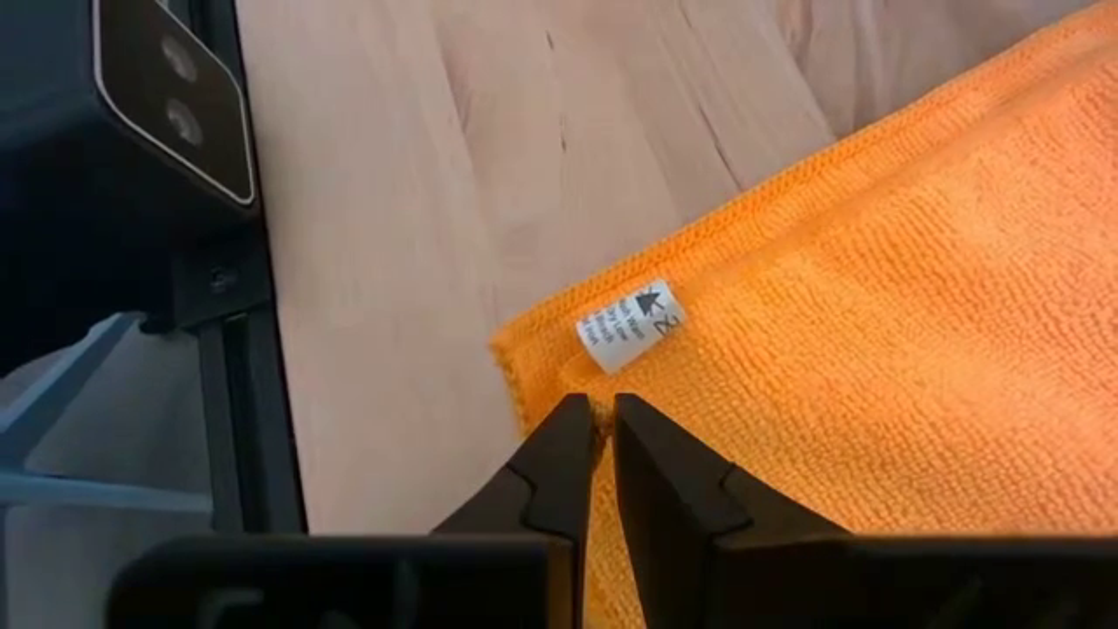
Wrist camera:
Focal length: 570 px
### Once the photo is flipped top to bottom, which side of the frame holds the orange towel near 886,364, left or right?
right

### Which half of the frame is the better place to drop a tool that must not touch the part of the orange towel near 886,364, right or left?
left

